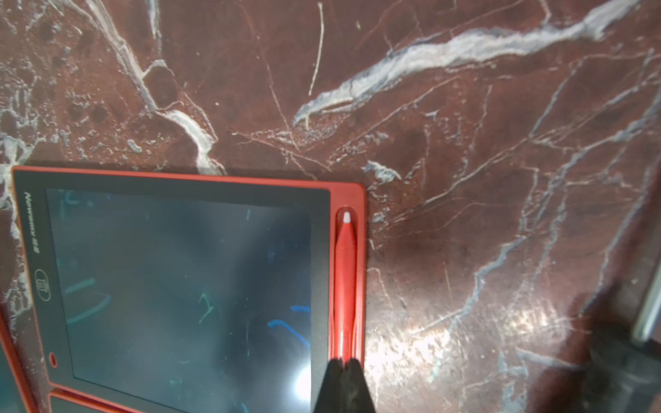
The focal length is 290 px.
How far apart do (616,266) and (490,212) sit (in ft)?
0.153

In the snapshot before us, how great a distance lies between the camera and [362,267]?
12.8 centimetres

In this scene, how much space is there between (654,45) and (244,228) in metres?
0.168

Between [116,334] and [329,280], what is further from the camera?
[116,334]

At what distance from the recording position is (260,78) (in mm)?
132

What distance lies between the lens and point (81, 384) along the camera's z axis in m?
0.202

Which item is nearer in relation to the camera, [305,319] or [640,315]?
[640,315]

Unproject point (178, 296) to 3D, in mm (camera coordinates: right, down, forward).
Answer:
(-84, 47, 163)

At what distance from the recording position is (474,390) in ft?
0.405

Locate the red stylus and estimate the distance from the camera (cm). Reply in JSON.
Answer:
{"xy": [346, 267], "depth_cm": 12.8}

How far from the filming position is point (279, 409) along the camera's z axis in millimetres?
153

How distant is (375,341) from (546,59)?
12.6cm

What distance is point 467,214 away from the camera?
11.4cm

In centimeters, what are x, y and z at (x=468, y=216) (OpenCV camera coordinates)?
(5.6, 0.4, 11.4)

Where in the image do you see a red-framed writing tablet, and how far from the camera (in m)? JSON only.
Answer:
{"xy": [179, 289], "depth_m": 0.162}

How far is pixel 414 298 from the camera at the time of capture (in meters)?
0.126

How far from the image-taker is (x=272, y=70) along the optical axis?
0.130m

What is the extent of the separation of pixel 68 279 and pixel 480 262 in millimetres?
239

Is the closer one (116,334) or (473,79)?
(473,79)
